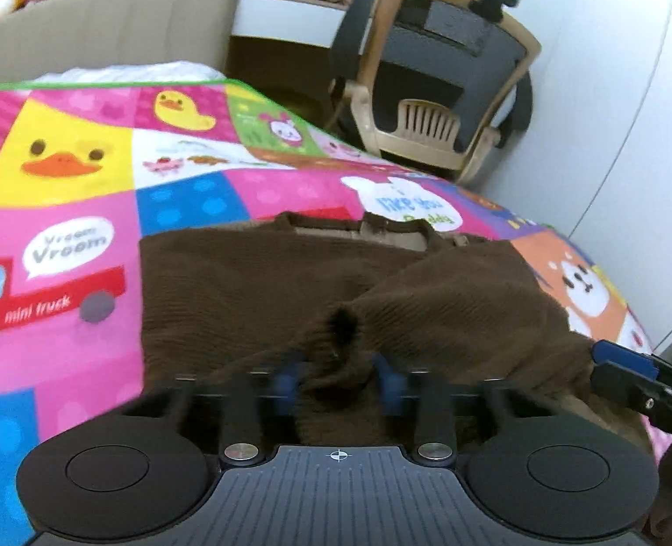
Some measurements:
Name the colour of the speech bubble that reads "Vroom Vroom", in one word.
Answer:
White
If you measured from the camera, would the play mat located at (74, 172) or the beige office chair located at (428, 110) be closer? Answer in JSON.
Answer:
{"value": "play mat"}
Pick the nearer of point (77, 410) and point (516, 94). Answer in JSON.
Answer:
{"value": "point (77, 410)"}
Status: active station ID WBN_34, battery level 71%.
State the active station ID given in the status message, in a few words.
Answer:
WBN_34
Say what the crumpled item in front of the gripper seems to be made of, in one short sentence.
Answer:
It seems to be made of soft fabric.
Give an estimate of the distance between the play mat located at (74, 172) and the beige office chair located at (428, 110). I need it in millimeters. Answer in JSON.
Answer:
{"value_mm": 832}
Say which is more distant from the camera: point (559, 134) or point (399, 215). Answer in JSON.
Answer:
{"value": "point (559, 134)"}
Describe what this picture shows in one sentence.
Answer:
A black and grey gripper faces a crumpled brown garment lying on a colourful cartoon-patterned mat, with a chair and white panels in the background.
